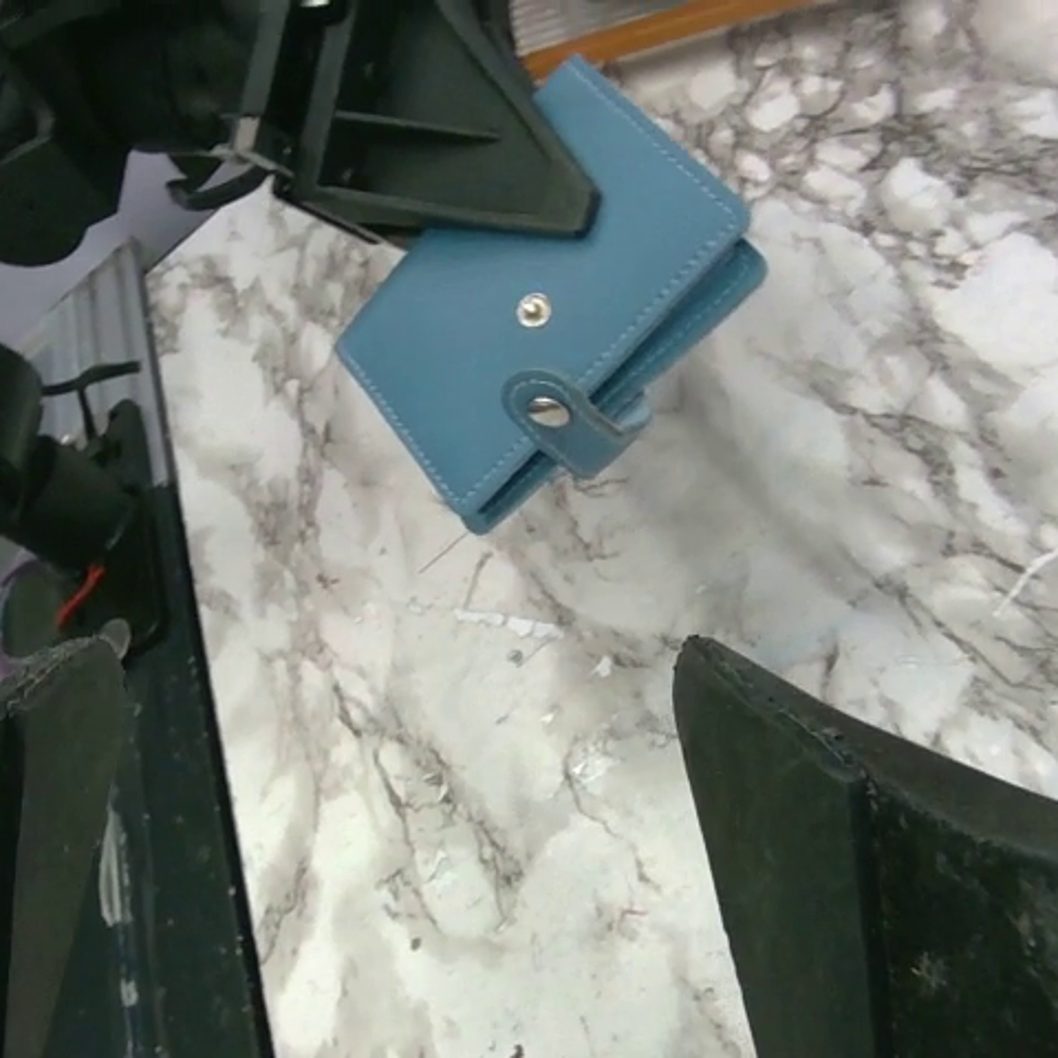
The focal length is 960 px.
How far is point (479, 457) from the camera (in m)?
0.255
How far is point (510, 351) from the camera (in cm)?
25.1
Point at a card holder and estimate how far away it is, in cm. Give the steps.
Position in the image: (516, 331)
Endpoints: (421, 465), (680, 150)
Apparent size = √((680 - 421)² + (465 - 150)²) = 408 px
Real size ≈ 10.2 cm
Distance = focal length · real size / apparent size = 960 · 10.2 / 408 = 24.0 cm
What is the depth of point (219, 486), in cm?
53.2
